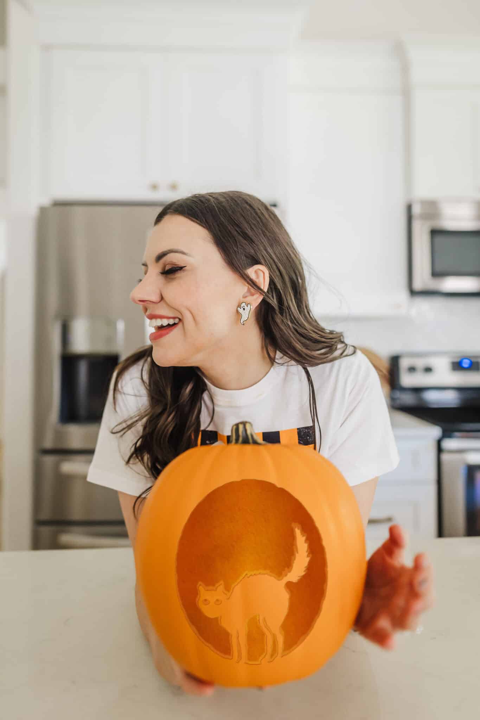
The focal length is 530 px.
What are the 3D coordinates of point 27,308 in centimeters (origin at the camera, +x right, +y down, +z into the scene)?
(-86, -21, 212)

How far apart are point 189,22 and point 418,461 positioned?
6.70 feet

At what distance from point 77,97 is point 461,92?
1795 mm

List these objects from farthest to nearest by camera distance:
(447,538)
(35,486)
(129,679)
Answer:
(35,486), (447,538), (129,679)

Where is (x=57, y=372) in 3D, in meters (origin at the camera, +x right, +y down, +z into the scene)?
(-0.72, 0.05, 2.09)

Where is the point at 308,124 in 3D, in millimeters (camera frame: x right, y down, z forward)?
(337, -1149, 2572)

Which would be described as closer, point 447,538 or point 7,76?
point 447,538

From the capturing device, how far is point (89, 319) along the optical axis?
2.11 m

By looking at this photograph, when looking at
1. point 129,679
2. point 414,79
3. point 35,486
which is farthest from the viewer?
point 414,79

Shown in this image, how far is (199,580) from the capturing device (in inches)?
16.5

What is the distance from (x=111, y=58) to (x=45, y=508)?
6.14ft

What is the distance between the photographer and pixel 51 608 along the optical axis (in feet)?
2.03

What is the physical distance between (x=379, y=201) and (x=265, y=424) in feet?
6.82

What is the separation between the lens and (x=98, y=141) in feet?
7.31

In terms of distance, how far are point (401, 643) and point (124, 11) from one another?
2.46 metres

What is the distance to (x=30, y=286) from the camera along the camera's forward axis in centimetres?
212

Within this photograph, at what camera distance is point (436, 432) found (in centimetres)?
209

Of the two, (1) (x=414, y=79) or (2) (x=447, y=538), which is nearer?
(2) (x=447, y=538)

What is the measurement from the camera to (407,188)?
8.46 ft

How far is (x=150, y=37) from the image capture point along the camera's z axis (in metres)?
2.21

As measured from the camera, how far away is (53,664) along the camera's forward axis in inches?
19.4

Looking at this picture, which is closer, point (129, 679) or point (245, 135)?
point (129, 679)

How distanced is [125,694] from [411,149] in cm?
263
